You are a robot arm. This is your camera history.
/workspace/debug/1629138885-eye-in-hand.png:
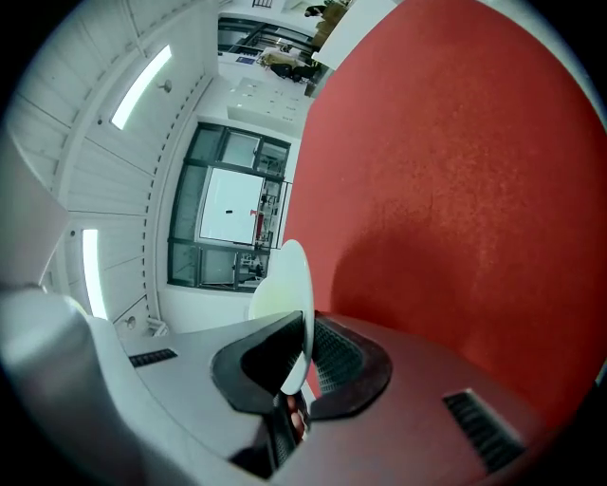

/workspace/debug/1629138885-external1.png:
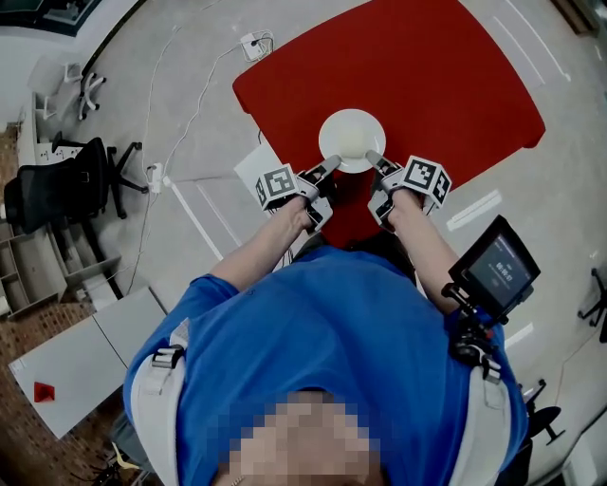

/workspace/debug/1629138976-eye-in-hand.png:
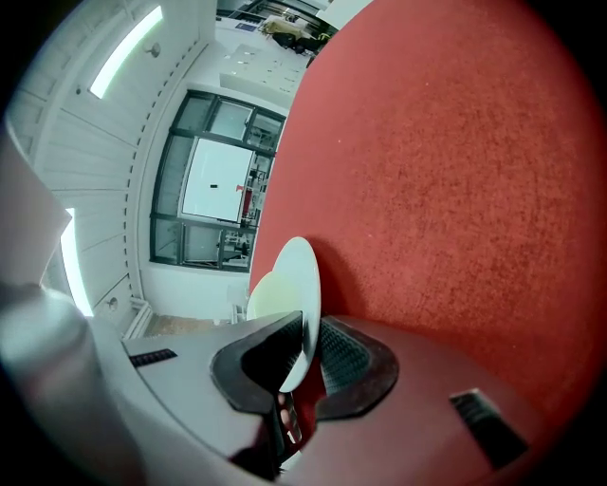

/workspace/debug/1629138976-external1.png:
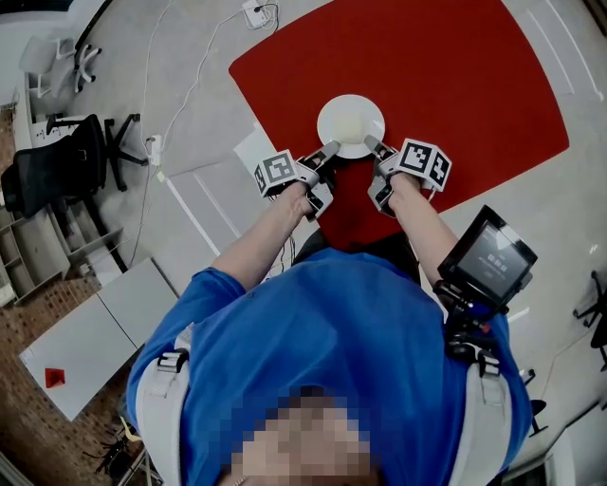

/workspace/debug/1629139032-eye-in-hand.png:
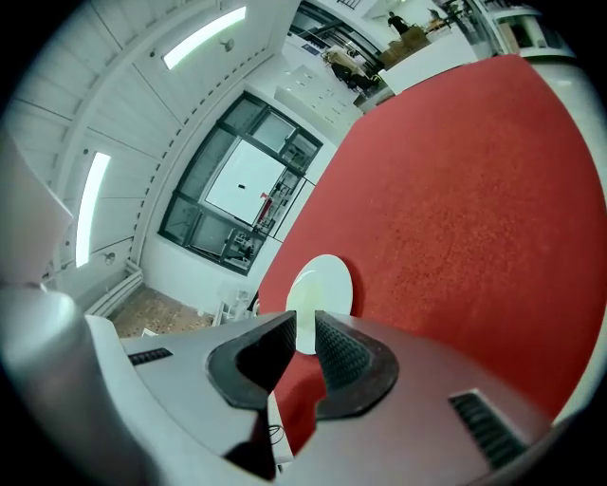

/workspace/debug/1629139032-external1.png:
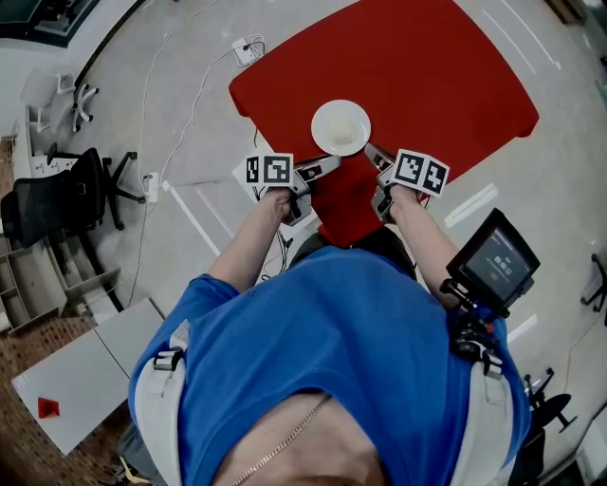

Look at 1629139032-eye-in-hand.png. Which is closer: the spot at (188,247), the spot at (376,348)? The spot at (376,348)
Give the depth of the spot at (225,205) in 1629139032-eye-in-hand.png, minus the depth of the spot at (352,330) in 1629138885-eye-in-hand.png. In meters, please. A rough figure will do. 2.0 metres
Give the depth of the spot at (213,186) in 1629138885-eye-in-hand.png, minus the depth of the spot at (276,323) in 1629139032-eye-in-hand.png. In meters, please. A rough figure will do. 1.9 metres
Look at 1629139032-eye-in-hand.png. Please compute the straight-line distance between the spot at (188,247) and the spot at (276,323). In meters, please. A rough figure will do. 3.2 metres
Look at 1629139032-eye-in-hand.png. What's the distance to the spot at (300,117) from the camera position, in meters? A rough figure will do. 2.2 metres
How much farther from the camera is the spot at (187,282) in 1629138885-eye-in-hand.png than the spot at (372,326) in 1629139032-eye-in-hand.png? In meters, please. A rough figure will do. 2.2 metres
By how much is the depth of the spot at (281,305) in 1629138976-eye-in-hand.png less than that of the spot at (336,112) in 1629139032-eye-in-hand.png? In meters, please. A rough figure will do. 1.9 metres
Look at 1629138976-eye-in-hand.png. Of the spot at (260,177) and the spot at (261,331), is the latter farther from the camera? No
